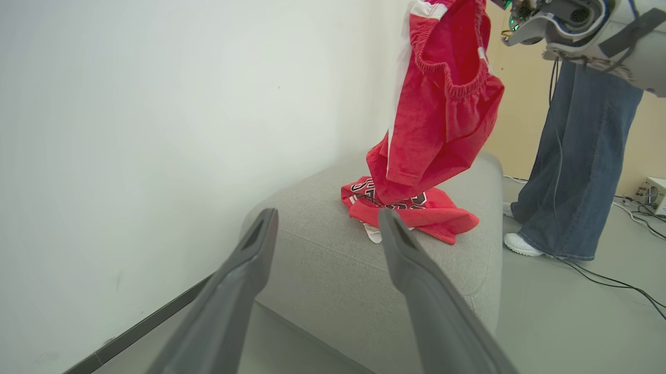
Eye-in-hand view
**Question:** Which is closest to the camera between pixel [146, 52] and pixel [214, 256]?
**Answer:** Pixel [146, 52] is closest.

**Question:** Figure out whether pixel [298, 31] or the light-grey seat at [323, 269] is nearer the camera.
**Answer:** The light-grey seat at [323, 269], it seems.

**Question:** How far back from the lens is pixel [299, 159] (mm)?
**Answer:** I'd say 1067 mm.

